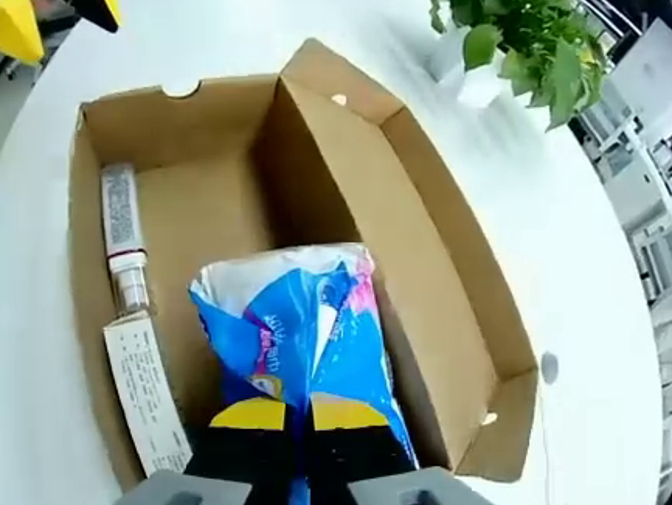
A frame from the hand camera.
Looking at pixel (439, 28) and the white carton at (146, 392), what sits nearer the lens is the white carton at (146, 392).
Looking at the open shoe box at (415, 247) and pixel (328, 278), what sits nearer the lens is pixel (328, 278).
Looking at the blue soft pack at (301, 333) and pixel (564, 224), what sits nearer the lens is the blue soft pack at (301, 333).
